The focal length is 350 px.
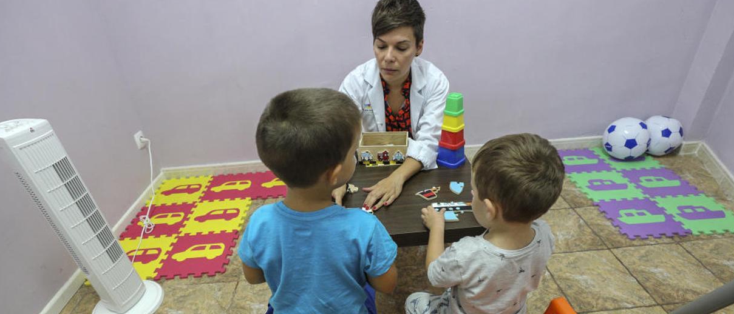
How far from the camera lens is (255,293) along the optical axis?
1729mm

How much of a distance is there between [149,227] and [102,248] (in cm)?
82

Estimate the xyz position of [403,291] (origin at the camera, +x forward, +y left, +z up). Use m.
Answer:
(1.69, -0.18, -0.65)

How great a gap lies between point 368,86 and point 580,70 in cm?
174

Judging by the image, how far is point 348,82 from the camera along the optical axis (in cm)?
173

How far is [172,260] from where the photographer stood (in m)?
1.97

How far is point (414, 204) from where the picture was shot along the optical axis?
1.22 meters

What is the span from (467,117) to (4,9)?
262 cm

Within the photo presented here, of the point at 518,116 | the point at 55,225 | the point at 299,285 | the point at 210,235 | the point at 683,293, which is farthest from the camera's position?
the point at 518,116

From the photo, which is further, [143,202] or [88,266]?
[143,202]

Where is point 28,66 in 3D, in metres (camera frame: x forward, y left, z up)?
(1.69, 1.60, 0.42)

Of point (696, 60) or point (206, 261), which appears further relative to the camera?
point (696, 60)

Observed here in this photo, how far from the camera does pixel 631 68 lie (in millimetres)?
2518

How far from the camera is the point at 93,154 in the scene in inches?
81.2

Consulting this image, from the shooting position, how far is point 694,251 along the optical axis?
1.84 metres

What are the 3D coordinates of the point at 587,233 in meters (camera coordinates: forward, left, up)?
(1.99, -1.27, -0.44)

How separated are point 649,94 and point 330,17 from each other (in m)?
2.42

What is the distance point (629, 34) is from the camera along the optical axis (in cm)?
239

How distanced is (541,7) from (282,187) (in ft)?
7.00

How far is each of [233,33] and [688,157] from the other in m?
3.41

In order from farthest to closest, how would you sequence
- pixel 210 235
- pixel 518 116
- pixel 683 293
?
pixel 518 116 → pixel 210 235 → pixel 683 293

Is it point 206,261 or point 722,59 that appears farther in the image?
point 722,59

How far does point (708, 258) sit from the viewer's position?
1.79 meters
